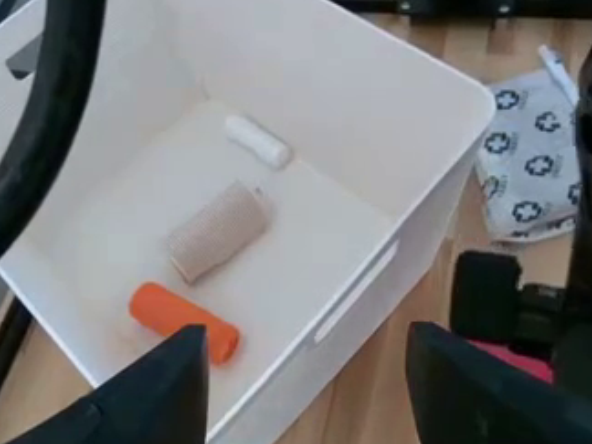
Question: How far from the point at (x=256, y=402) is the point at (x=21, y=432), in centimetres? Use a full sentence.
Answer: The distance of the point at (x=21, y=432) from the point at (x=256, y=402) is about 31.8 cm.

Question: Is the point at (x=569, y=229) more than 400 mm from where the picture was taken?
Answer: Yes

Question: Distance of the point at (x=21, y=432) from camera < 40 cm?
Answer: No

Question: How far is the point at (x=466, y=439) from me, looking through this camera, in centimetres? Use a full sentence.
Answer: The depth of the point at (x=466, y=439) is 8.1 cm.

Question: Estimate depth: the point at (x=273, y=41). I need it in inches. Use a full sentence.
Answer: The distance between the lens and the point at (x=273, y=41) is 21.0 in.

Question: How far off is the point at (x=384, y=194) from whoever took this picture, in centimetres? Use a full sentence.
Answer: Measured from the camera, the point at (x=384, y=194) is 57.5 cm away.

